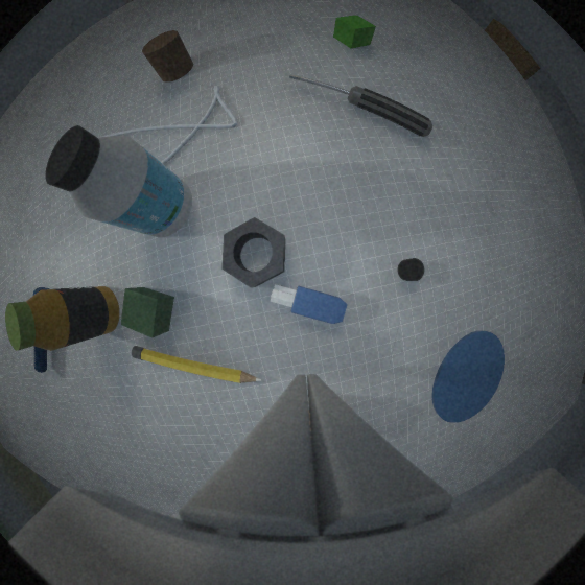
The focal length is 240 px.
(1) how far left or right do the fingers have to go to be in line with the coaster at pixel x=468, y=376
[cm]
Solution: right 15.0
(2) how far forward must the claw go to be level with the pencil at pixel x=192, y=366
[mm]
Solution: 20
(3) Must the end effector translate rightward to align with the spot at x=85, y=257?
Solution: No
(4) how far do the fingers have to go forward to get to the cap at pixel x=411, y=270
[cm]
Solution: 1.9
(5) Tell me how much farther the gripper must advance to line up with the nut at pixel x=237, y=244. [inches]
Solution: 0.7
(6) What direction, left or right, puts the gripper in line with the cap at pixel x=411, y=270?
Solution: right
